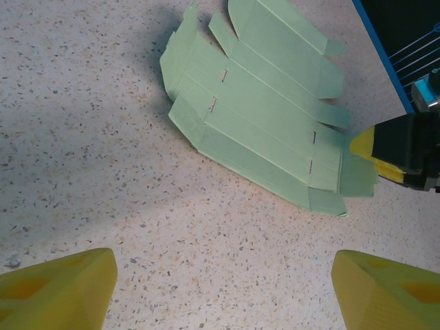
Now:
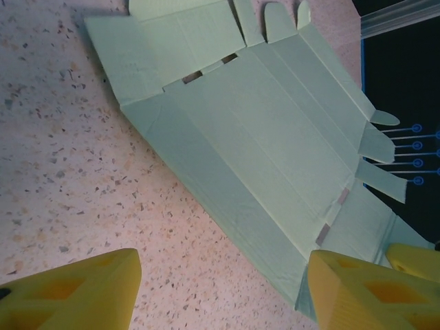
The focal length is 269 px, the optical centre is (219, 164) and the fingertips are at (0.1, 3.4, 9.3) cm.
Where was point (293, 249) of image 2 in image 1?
[299, 181]
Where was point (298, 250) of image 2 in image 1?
[301, 181]
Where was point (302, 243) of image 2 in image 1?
[301, 176]
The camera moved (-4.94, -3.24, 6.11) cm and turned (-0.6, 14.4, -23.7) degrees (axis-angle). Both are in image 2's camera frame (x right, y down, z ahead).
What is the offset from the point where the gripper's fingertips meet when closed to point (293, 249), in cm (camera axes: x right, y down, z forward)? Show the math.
In image 1: (299, 181)
Lens distortion: small
Without the rotation = (299, 181) rotated by (0.6, -14.4, 23.7) degrees = (219, 194)
Shift in x = 219 - 293 = -74 px
Pixels from centre = 219 - 219 = 0 px
Depth = (focal length * move right - pixels from centre * move ahead) / shift = (269 * (-4.94) - 0 * 6.11) / (-74) = (-1328.86 - 0) / (-74) = -1328.86 / (-74) = 18.0 cm
Right of the camera = (x - centre x) * depth / focal length = (293 - 219) * 18.0 / 269 = 5.0 cm
Down from the camera = (y - centre y) * depth / focal length = (249 - 164) * 18.0 / 269 = 5.7 cm
From the fingertips = (right, down, depth) - fingertips = (5.0, 5.7, 18.0) - (0.1, 3.4, 9.3) = (4.9, 2.3, 8.7) cm
Between the fingers? no
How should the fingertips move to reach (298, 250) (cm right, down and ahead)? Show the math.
In image 1: (301, 181)
Lens distortion: small
Without the rotation = (301, 181) rotated by (0.6, -14.4, 23.7) degrees = (220, 194)
Shift in x = 220 - 298 = -78 px
Pixels from centre = 220 - 219 = 1 px
Depth = (focal length * move right - pixels from centre * move ahead) / shift = (269 * (-4.94) - 1 * 6.11) / (-78) = (-1328.86 - 6.11) / (-78) = -1334.97 / (-78) = 17.1 cm
Right of the camera = (x - centre x) * depth / focal length = (298 - 219) * 17.1 / 269 = 5.0 cm
Down from the camera = (y - centre y) * depth / focal length = (250 - 164) * 17.1 / 269 = 5.5 cm
From the fingertips = (right, down, depth) - fingertips = (5.0, 5.5, 17.1) - (0.1, 3.4, 9.3) = (4.9, 2.1, 7.8) cm
Between the fingers? no
